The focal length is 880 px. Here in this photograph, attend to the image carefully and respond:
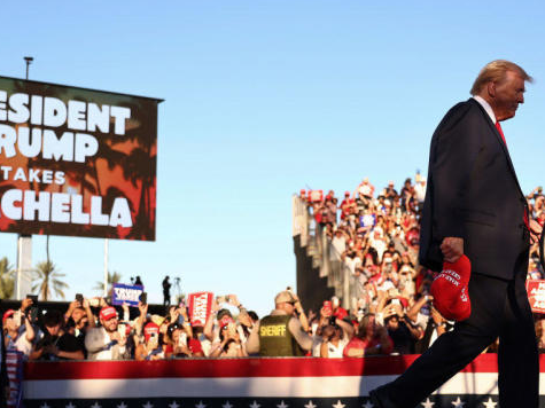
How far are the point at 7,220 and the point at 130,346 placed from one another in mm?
13234

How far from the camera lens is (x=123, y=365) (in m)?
8.38

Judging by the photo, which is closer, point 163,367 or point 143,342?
point 163,367

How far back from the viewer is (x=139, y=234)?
2579 cm

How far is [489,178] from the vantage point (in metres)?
4.06

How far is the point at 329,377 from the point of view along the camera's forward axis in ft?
25.6

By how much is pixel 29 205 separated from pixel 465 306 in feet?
70.9

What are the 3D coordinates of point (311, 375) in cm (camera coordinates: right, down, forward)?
(35, 154, 787)

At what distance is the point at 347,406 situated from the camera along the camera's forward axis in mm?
7708

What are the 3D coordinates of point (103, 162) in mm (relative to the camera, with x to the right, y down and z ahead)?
(-4913, -1220, 25364)

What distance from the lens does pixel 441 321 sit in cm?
1066

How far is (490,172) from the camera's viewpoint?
160 inches

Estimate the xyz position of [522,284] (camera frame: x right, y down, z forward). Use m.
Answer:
(1.17, 0.38, 4.13)

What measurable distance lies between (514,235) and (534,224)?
1.41 feet

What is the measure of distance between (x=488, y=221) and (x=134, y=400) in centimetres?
512

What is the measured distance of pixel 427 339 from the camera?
992 centimetres

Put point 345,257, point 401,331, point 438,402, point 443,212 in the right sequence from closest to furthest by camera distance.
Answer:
1. point 443,212
2. point 438,402
3. point 401,331
4. point 345,257

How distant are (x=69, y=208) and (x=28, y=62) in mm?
5502

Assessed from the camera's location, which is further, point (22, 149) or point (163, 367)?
point (22, 149)

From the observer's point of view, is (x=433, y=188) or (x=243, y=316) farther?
(x=243, y=316)

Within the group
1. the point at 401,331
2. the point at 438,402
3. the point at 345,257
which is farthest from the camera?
the point at 345,257

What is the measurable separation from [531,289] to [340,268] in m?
12.0

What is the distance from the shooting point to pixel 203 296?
51.8 feet
